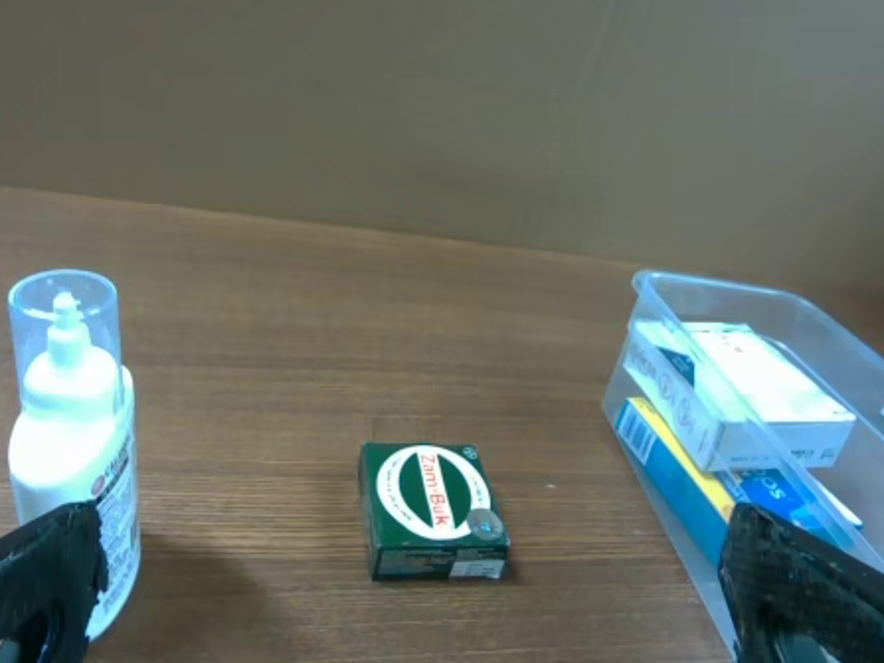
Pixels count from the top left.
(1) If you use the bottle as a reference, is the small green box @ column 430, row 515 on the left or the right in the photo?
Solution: right
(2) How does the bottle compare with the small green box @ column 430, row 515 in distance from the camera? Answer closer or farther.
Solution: closer
